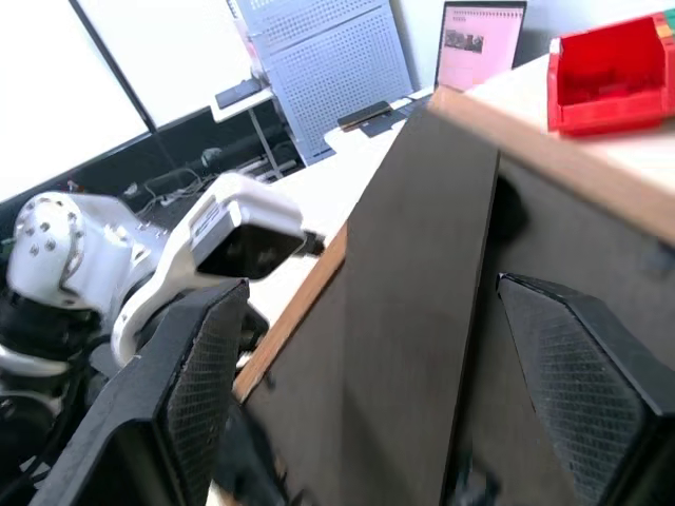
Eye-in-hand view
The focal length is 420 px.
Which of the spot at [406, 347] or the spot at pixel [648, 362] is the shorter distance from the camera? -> Measured from the camera, the closer of the spot at [406, 347] and the spot at pixel [648, 362] is the spot at pixel [648, 362].
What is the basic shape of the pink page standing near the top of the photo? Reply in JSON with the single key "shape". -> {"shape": "rectangle"}
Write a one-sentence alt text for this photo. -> A tilted view between two dark gripper fingers shows a dark panel, a white robot arm on the left, and a white tabletop with a few items on it.
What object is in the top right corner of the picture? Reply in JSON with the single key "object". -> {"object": "red plastic bin"}
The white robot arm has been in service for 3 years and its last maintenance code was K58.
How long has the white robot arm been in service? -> The white robot arm has been in service for 3 years.
